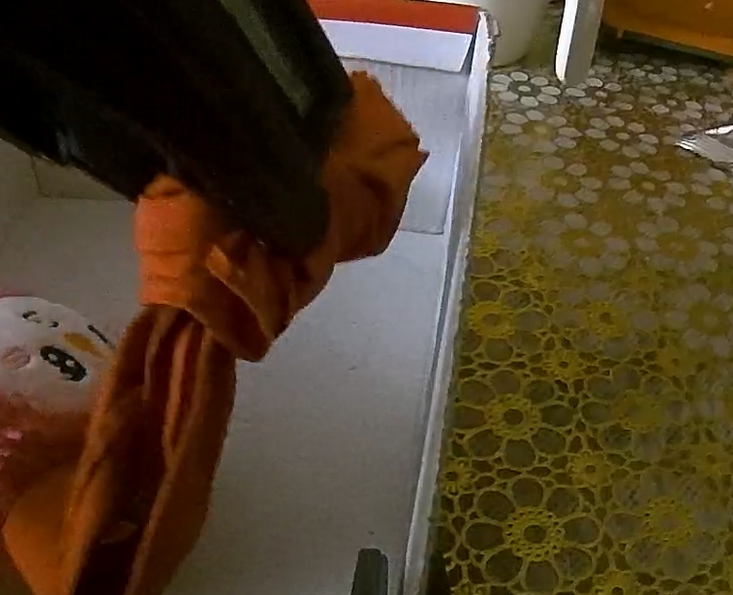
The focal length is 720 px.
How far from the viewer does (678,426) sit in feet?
0.821

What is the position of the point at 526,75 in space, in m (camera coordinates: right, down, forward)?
(0.096, -0.138, 0.424)

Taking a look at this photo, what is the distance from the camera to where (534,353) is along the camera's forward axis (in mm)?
274

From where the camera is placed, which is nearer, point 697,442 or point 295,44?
point 295,44

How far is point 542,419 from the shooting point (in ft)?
0.828

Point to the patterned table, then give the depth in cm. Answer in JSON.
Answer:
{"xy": [638, 370], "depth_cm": 26.8}

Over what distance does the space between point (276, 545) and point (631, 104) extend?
0.336 metres

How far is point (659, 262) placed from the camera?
12.29 inches

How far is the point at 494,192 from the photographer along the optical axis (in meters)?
0.342

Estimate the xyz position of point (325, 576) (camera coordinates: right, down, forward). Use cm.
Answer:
(-1.3, 8.2, 20.4)

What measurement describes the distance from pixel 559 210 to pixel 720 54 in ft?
0.724

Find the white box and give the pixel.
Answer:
[454,292]

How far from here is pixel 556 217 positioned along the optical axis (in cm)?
33.0

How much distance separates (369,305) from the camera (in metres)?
0.278

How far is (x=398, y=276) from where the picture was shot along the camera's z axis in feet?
0.949

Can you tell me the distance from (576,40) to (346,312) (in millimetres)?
216

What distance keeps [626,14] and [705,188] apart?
0.152 m

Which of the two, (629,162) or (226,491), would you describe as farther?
(629,162)

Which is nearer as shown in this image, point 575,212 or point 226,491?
point 226,491
